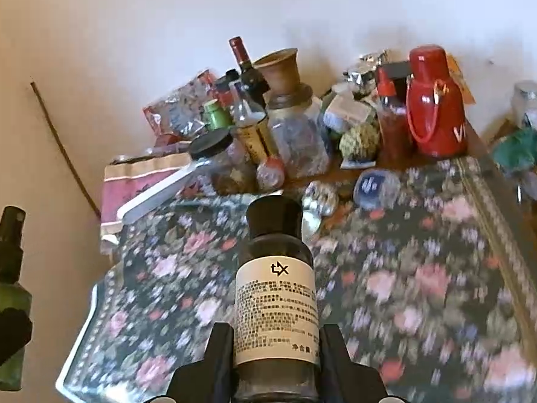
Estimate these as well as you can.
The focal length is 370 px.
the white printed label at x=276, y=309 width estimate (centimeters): 2.6
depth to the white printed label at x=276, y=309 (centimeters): 11.1
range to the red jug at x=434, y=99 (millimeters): 535
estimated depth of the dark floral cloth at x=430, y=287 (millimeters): 435
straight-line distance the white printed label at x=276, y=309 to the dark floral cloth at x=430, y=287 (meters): 0.382
